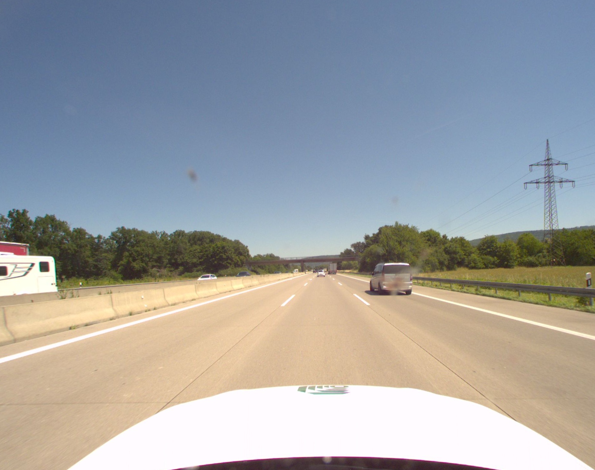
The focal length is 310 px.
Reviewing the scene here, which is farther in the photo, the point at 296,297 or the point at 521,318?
the point at 296,297

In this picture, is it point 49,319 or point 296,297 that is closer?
point 49,319

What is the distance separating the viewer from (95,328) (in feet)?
28.8

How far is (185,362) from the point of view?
5126 millimetres

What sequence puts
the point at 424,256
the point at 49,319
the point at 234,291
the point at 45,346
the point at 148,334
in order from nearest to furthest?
the point at 45,346 → the point at 148,334 → the point at 49,319 → the point at 234,291 → the point at 424,256

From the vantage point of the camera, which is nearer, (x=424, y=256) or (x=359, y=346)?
(x=359, y=346)

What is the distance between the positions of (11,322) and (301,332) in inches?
259

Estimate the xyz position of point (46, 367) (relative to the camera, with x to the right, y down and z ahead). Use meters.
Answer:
(-3.99, 2.11, 5.12)

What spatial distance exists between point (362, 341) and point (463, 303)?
28.4ft

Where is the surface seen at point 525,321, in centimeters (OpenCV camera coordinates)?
(639, 236, 808)

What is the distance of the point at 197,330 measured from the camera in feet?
26.7

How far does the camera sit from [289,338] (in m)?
6.74

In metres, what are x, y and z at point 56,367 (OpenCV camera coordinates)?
(-3.89, 2.15, 5.19)

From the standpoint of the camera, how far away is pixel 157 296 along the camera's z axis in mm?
13692

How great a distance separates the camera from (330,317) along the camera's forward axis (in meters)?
9.68

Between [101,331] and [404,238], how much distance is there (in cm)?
7098

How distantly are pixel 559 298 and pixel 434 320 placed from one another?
8.95 metres

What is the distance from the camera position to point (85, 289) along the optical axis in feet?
42.3

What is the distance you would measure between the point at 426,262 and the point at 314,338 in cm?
7559

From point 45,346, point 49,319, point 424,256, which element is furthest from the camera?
point 424,256

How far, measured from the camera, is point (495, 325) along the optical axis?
753 cm

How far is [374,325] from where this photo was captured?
800 centimetres

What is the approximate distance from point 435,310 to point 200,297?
12638 millimetres
